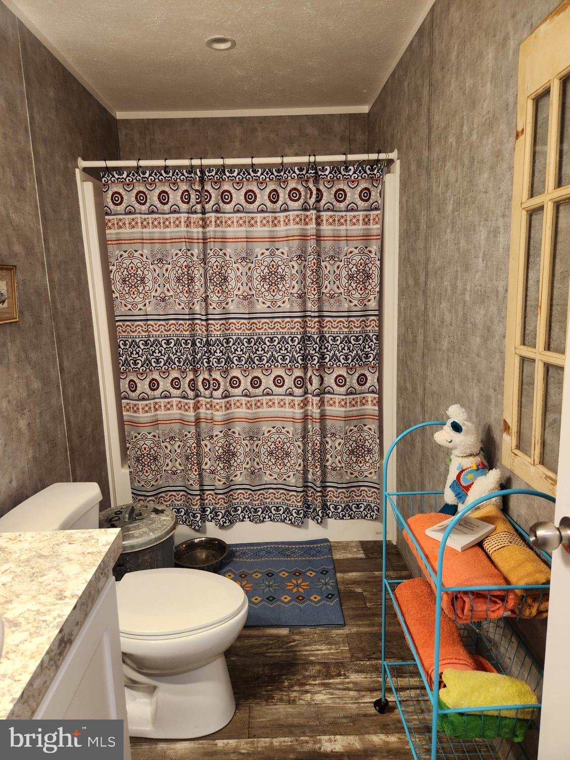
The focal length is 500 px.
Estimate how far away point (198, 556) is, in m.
2.49
